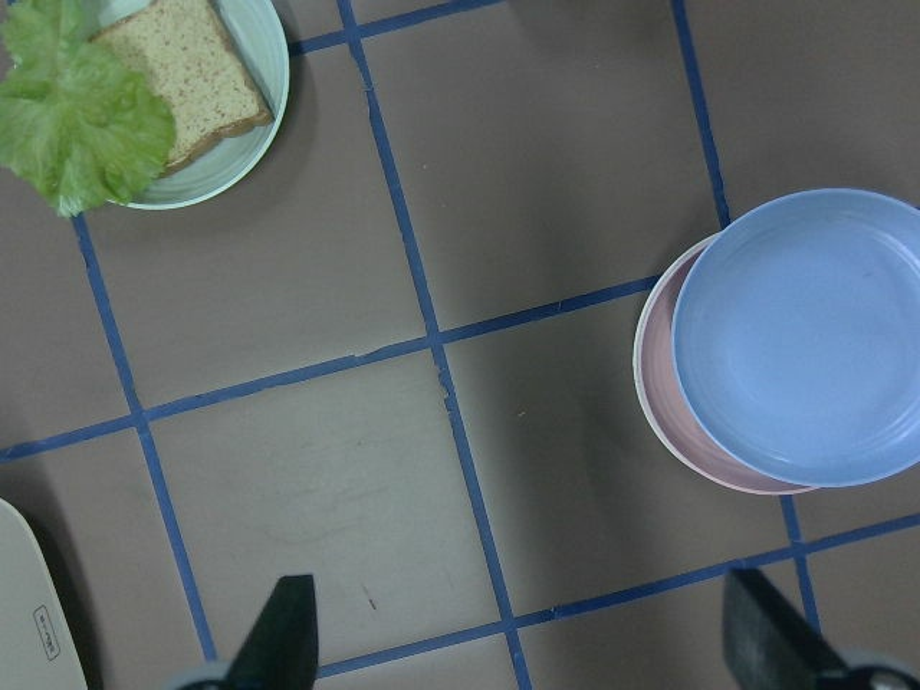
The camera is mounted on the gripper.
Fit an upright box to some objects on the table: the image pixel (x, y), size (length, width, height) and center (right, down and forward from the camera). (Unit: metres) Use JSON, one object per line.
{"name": "pink bowl", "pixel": [661, 401], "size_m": [0.205, 0.092, 0.029], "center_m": [0.183, 0.033, 0.514]}

